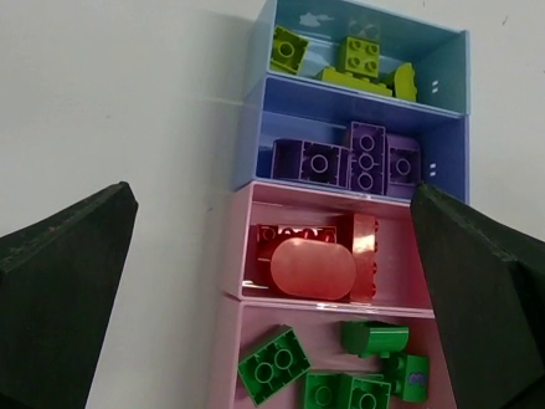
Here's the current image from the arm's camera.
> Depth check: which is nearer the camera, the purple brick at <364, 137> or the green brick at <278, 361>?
green brick
